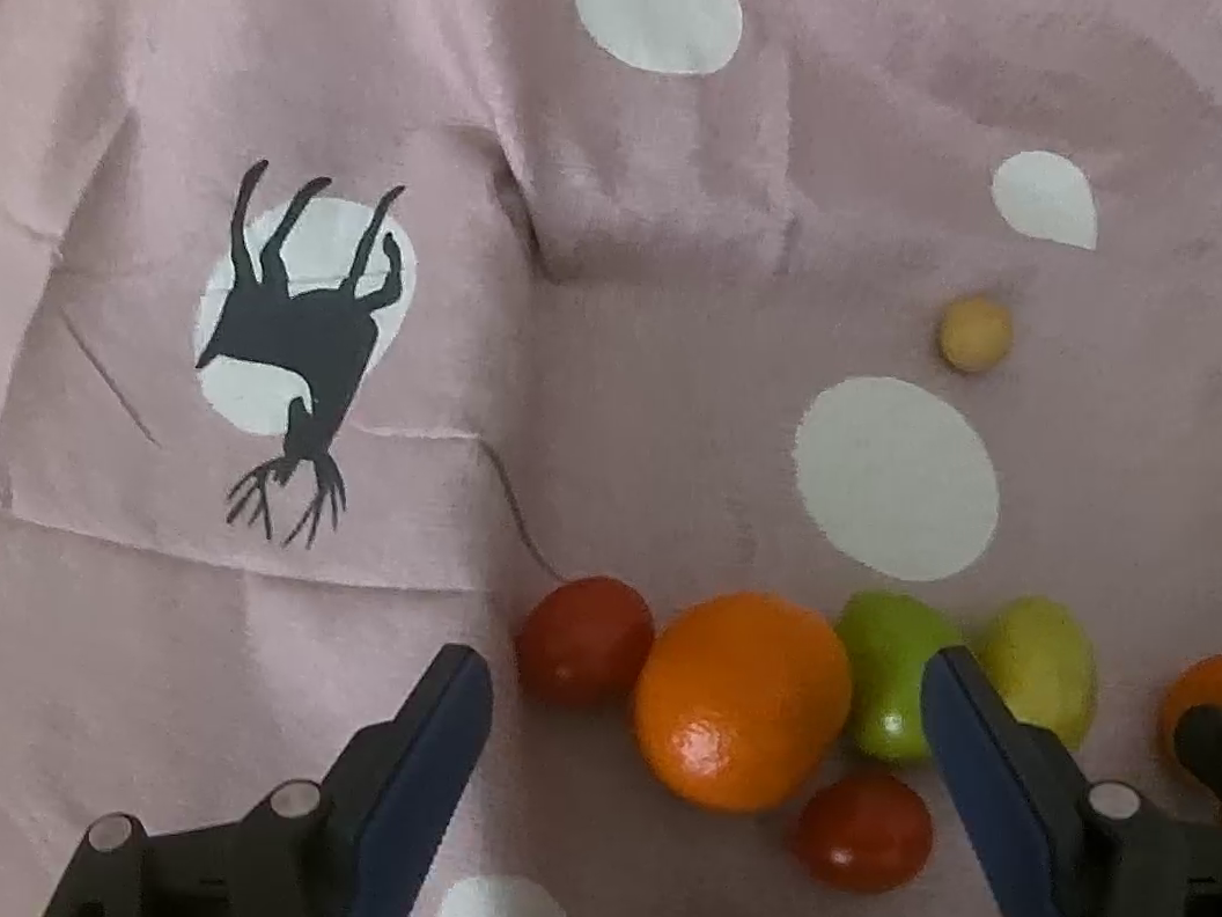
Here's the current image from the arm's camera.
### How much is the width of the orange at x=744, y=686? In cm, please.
Approx. 3.9 cm

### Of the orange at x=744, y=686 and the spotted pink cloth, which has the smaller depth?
The orange

